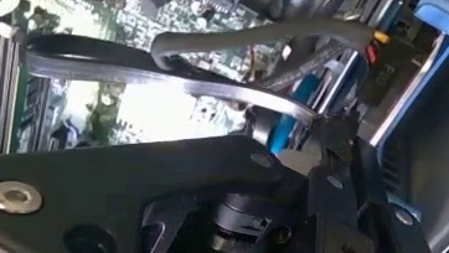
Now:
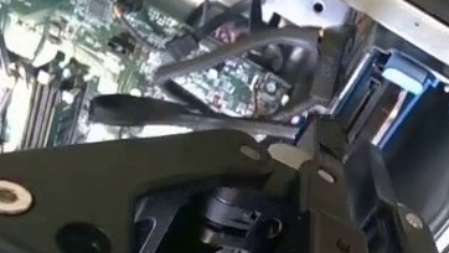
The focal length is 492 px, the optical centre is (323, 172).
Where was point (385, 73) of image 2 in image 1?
[417, 13]
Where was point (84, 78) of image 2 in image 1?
[54, 31]
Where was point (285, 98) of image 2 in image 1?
[287, 50]
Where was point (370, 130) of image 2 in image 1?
[397, 88]
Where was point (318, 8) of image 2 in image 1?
out of view
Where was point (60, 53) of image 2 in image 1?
[23, 2]
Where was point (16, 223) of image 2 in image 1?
on the gripper
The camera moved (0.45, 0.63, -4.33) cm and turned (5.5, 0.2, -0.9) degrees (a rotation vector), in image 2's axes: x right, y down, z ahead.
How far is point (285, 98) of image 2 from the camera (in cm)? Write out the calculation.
Match in image 1: (287, 50)
Lens distortion: small
Corrected for the turn = (287, 50) rotated by (-5.5, -0.2, 0.9) degrees = (287, 99)
Parallax in x = 287 - 285 = 2 px, too small to triangulate
Depth ~ 34.6 cm
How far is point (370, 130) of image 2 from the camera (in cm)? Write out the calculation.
Match in image 1: (397, 88)
Lens distortion: small
Corrected for the turn = (397, 88) rotated by (-5.5, -0.2, 0.9) degrees = (395, 137)
Parallax in x = 395 - 370 = 25 px
Pixels from centre = 395 - 323 = 72 px
Depth = (focal length * move right - pixels from centre * move ahead) / parallax = (492 * 0.45 - 72 * (-4.33)) / 25 = (221.4 - (-311.76)) / 25 = 533.16 / 25 = 21.3 cm
